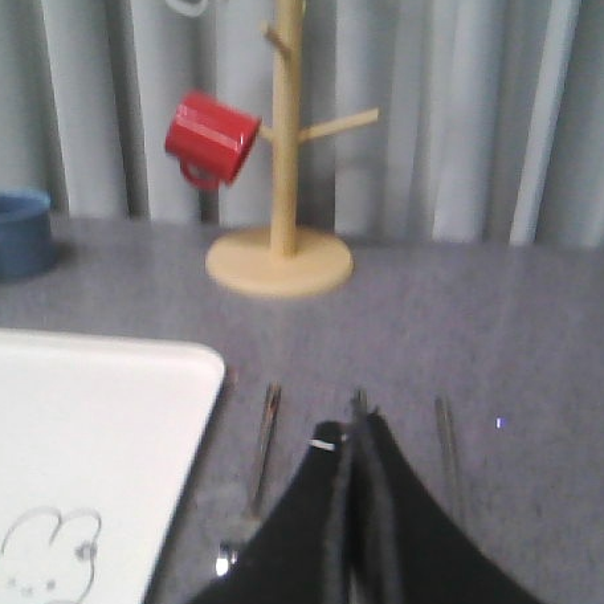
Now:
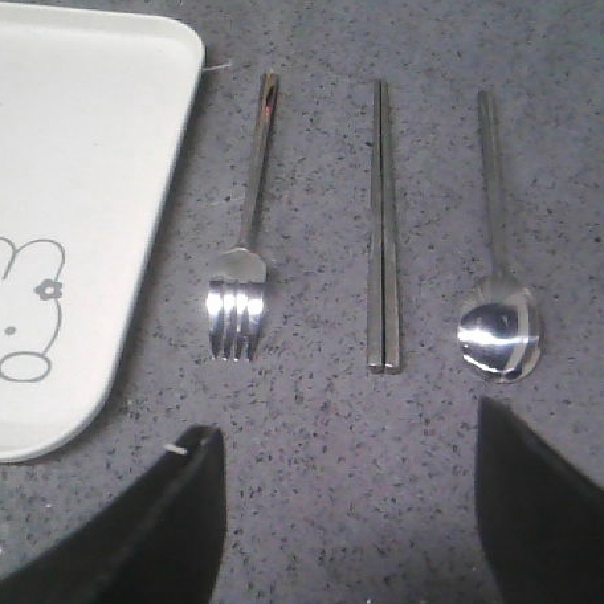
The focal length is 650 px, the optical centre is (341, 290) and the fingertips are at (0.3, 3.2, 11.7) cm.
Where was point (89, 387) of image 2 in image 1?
out of view
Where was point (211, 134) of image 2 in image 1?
[226, 429]
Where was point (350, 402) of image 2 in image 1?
out of view
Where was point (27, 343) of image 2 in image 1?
[64, 594]
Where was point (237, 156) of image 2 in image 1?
[246, 446]
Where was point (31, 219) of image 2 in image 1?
[75, 495]
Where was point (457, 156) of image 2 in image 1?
[421, 445]
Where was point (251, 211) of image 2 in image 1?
[255, 487]
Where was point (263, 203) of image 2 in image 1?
[265, 482]
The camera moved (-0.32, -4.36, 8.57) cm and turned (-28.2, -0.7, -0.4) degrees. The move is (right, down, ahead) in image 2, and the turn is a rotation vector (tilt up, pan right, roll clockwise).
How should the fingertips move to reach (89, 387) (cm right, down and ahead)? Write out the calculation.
In image 1: out of view, so can't triangulate
Estimated depth ≈ 26.2 cm
Right of the camera = (x - centre x) * depth / focal length = (89 - 341) * 26.2 / 650 = -10.2 cm
Down from the camera = (y - centre y) * depth / focal length = (387 - 290) * 26.2 / 650 = 3.9 cm
From the fingertips = (right, down, depth) - fingertips = (-10.2, 3.9, 26.2) - (0.3, 3.2, 11.7) = (-10.5, 0.7, 14.5) cm
Between the fingers? no
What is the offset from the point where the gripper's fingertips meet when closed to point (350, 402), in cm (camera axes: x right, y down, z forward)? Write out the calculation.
In image 1: out of view, so can't triangulate
Estimated depth ≈ 26.7 cm
Right of the camera = (x - centre x) * depth / focal length = (350 - 341) * 26.7 / 650 = 0.4 cm
Down from the camera = (y - centre y) * depth / focal length = (402 - 290) * 26.7 / 650 = 4.6 cm
From the fingertips = (right, down, depth) - fingertips = (0.4, 4.6, 26.7) - (0.3, 3.2, 11.7) = (0.1, 1.4, 15.0) cm
Between the fingers? no
